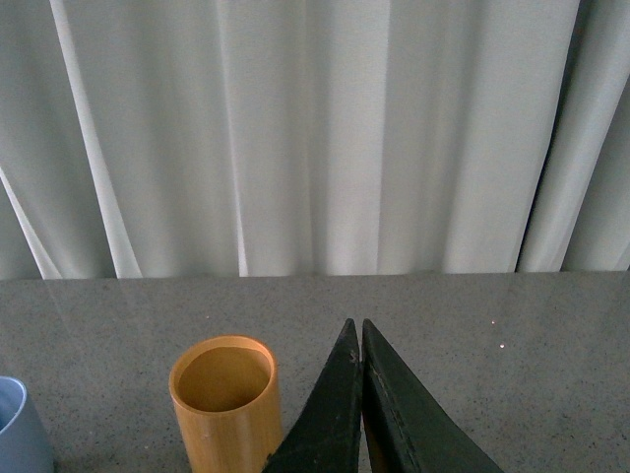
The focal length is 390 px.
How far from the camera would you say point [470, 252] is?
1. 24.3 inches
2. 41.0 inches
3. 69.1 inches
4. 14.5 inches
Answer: 1
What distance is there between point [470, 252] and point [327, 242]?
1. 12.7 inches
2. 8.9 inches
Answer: 2
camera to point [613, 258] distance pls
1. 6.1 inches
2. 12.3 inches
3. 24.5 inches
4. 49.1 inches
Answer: 3
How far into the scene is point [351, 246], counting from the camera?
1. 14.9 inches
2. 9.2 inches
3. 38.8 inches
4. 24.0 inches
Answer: 4
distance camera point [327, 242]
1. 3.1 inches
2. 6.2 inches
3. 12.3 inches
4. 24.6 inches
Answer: 4
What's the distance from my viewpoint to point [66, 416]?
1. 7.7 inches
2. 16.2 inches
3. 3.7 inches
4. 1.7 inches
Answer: 2
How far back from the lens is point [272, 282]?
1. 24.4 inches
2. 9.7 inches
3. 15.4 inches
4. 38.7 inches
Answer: 1
